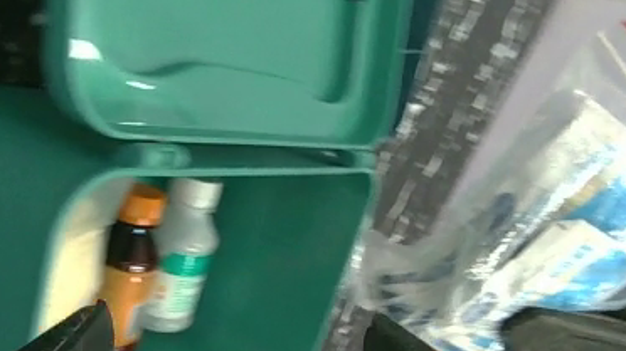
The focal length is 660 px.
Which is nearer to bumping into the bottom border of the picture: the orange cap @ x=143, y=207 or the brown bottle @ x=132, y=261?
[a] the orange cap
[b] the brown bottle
b

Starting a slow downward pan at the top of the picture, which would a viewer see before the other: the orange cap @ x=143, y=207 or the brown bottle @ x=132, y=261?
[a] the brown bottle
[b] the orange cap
b

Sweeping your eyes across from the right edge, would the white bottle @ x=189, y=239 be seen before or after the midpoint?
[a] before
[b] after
b

